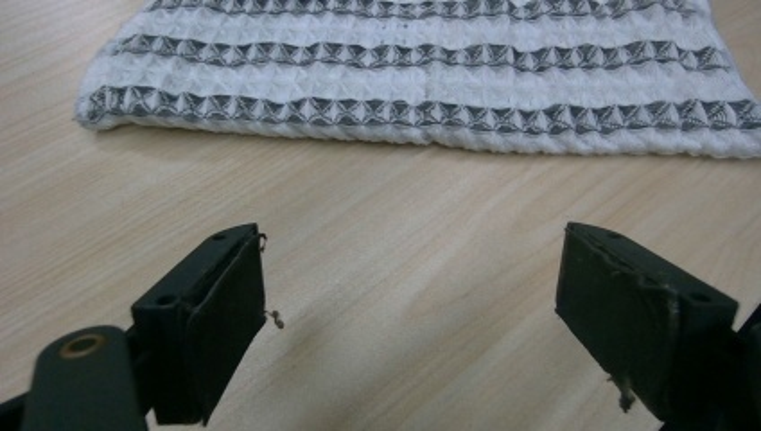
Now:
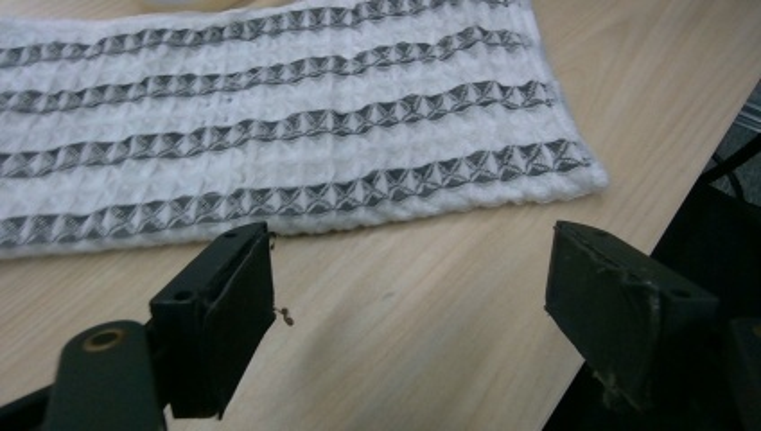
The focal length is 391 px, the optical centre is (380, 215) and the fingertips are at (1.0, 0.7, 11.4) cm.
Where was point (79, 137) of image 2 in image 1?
[267, 38]
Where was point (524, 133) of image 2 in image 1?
[705, 91]
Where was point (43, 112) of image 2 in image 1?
[230, 13]
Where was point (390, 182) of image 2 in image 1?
[572, 116]
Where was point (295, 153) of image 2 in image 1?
[477, 79]
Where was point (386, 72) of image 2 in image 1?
[558, 22]
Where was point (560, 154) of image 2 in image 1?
[743, 113]
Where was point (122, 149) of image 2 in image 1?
[307, 54]
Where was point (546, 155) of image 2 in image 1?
[729, 113]
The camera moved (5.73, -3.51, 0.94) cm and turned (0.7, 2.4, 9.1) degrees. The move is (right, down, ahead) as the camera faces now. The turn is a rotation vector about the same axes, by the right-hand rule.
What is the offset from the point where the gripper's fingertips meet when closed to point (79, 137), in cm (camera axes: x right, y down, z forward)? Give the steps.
Match in image 1: (267, 38)
Lens distortion: small
Without the rotation = (267, 38) rotated by (-0.7, -2.4, -9.1) degrees = (223, 63)
Disparity in x = 223 - 79 = 144 px
Pixels from centre = 223 - 380 = -157 px
Depth = (focal length · move right - pixels from centre · move ahead) / disparity = (391 · 5.73 - (-157) · 0.94) / 144 = (2240.43 - (-147.58)) / 144 = 2388.01 / 144 = 16.6 cm
Right of the camera = (x - centre x) · depth / focal length = (79 - 380) · 16.6 / 391 = -12.8 cm
Down from the camera = (y - centre y) · depth / focal length = (137 - 215) · 16.6 / 391 = -3.3 cm
From the fingertips = (right, down, depth) - fingertips = (-12.8, -3.3, 16.6) - (1.0, 0.7, 11.4) = (-13.8, -4.0, 5.2) cm
Would the fingertips close on that exact spot? no
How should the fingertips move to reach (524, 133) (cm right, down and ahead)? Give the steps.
Match in image 1: (705, 91)
Lens distortion: small
Without the rotation = (705, 91) rotated by (-0.7, -2.4, -9.1) degrees = (655, 53)
Disparity in x = 655 - 524 = 131 px
Pixels from centre = 655 - 380 = 275 px
Depth = (focal length · move right - pixels from centre · move ahead) / disparity = (391 · 5.73 - 275 · 0.94) / 131 = (2240.43 - 258.5) / 131 = 1981.93 / 131 = 15.1 cm
Right of the camera = (x - centre x) · depth / focal length = (524 - 380) · 15.1 / 391 = 5.6 cm
Down from the camera = (y - centre y) · depth / focal length = (133 - 215) · 15.1 / 391 = -3.2 cm
From the fingertips = (right, down, depth) - fingertips = (5.6, -3.2, 15.1) - (1.0, 0.7, 11.4) = (4.6, -3.9, 3.7) cm
Would the fingertips close on that exact spot? no
